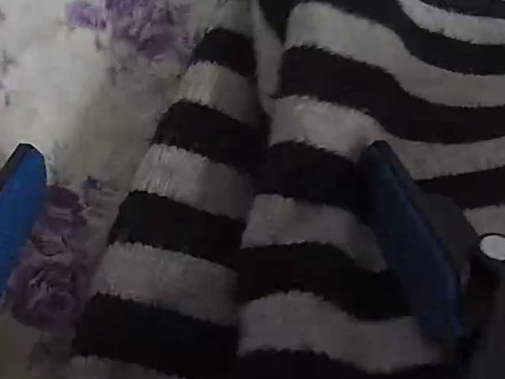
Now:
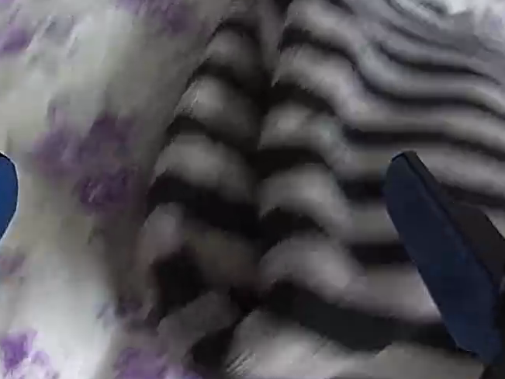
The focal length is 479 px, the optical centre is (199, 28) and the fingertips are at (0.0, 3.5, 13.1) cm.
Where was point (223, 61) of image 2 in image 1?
[208, 79]
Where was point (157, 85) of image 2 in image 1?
[126, 128]
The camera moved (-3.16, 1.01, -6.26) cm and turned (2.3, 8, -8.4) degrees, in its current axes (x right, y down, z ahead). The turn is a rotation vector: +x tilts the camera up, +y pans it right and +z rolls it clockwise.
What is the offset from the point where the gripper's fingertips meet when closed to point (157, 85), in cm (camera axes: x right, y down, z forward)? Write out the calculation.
Match in image 1: (126, 128)
Lens distortion: small
With the camera's turn undone = (126, 128) rotated by (-2.3, -8, 8.4) degrees = (39, 135)
Disparity in x = 39 − 157 = -118 px
Pixels from centre = 39 − 199 = -160 px
Depth = (focal length × move right − pixels from centre × move ahead) ÷ disparity = (479 × (-3.16) − (-160) × (-6.26)) ÷ (-118) = (-1513.64 − 1001.6) ÷ (-118) = -2515.24 ÷ (-118) = 21.3 cm
Right of the camera = (x − centre x) × depth ÷ focal length = (157 − 199) × 21.3 ÷ 479 = -1.9 cm
Down from the camera = (y − centre y) × depth ÷ focal length = (85 − 28) × 21.3 ÷ 479 = 2.5 cm
From the fingertips = (right, down, depth) − fingertips = (-1.9, 2.5, 21.3) − (0.0, 3.5, 13.1) = (-1.9, -1.0, 8.2) cm
Between the fingers? no
